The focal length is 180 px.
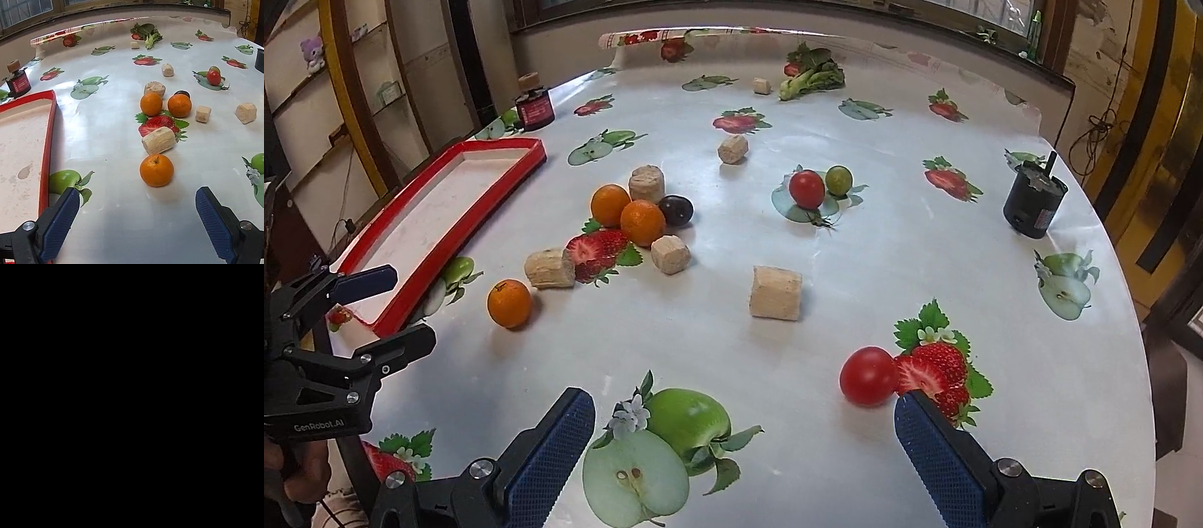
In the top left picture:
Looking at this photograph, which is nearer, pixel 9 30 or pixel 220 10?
pixel 220 10

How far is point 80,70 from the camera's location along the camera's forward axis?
0.436m

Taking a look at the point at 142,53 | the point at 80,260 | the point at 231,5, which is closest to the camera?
the point at 80,260

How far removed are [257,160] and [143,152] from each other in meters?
0.159

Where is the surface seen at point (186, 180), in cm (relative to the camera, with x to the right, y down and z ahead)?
(6.2, 5.4, 18.8)

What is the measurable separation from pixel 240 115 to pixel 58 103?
0.335 meters

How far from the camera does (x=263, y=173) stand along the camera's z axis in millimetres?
179

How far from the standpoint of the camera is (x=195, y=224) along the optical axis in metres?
0.150

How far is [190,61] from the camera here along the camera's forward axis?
43.0 cm

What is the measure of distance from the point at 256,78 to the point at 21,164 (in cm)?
54.2

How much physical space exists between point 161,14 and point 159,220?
1.434 m

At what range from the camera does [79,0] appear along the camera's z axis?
1161 millimetres

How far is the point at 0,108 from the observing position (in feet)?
0.979

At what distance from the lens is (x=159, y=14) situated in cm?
115.8

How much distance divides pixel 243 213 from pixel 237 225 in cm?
11.6

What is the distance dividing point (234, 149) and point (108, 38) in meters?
0.597

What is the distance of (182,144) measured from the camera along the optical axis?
0.747ft

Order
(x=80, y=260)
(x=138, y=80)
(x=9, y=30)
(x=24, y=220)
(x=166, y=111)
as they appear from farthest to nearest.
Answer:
(x=9, y=30)
(x=138, y=80)
(x=166, y=111)
(x=24, y=220)
(x=80, y=260)

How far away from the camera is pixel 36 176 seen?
204 millimetres

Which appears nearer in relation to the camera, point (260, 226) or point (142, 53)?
point (260, 226)

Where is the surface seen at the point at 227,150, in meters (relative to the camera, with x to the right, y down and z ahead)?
(0.128, 0.023, 0.213)

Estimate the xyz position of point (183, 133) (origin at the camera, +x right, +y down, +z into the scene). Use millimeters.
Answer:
(72, 1, 243)

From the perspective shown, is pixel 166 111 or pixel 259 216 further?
pixel 166 111
